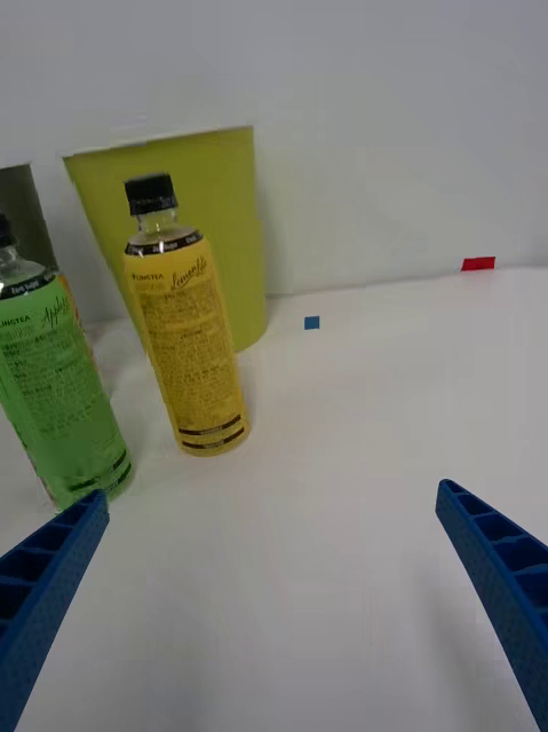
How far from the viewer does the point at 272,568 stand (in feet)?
0.853

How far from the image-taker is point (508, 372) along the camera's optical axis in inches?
15.80

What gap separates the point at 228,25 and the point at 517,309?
17.98 inches

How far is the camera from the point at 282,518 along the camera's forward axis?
0.960ft

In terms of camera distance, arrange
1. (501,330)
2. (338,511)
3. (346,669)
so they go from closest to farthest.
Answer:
(346,669) < (338,511) < (501,330)

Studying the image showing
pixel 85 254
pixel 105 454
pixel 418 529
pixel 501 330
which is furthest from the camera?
pixel 85 254

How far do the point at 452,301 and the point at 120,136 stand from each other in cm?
46.2

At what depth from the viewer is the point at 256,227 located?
1.630 feet

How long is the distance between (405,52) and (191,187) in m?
0.315

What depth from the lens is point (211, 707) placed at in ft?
0.659

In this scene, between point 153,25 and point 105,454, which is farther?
point 153,25

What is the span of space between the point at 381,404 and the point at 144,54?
478 mm

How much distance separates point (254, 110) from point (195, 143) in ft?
0.640

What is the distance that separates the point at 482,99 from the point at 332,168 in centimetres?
19.1

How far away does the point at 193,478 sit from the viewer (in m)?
0.339

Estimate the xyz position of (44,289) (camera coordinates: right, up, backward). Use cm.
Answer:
(-13.5, 4.5, -26.1)

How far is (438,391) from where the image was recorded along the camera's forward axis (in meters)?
0.392

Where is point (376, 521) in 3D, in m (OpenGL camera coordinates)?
(0.064, -0.097, -0.279)

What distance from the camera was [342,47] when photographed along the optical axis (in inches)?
20.00

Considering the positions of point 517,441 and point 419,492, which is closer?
point 419,492

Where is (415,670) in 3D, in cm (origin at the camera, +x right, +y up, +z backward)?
(6.4, -13.9, -20.2)

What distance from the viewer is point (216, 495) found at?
1.049ft

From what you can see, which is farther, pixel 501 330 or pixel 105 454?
pixel 501 330
